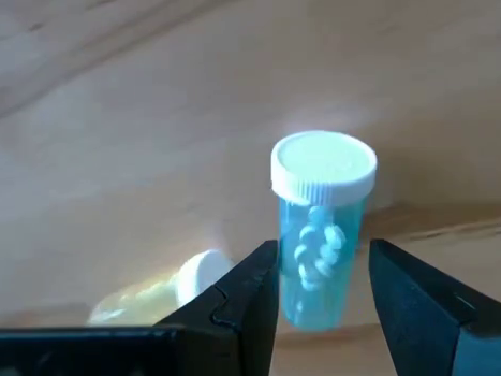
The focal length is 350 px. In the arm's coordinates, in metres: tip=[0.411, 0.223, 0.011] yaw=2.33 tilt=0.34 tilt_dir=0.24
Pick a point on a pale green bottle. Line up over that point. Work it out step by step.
Pale green bottle: at (317, 254)
Spot straight below the gripper: (330, 253)
Offset right in the picture: about -0.003 m
Offset up in the picture: about 0.008 m
Picture right, in the arm's axes = (cos(yaw), sin(yaw)) = (cos(2.33), sin(2.33)) = (-0.688, 0.725)
Picture up, in the arm's axes = (-sin(yaw), cos(yaw)) = (-0.725, -0.688)
Move = offset right * picture right + offset up * picture up = -0.003 * (-0.688, 0.725) + 0.008 * (-0.725, -0.688) = (-0.004, -0.008) m
Goal = tip + move = (0.411, 0.223) + (-0.004, -0.008) = (0.407, 0.215) m
Distance to move = sqrt((-0.004)^2 + (-0.008)^2) = 0.009 m
Lined up before moving (within 0.02 m)? 0.009 < 0.02, so yes
